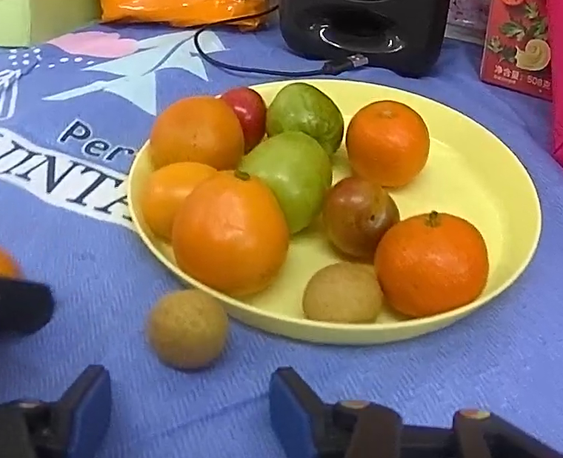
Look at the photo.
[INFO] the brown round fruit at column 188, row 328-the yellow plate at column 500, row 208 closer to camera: The brown round fruit.
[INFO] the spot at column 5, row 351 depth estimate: 6.7 inches.
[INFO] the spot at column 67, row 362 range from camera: 6.7 inches.
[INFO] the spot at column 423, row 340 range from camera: 7.4 inches.
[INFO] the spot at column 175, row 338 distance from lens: 6.4 inches.
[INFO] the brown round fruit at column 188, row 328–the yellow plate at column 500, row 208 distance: 6.3 inches.
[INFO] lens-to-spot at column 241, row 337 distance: 7.3 inches.
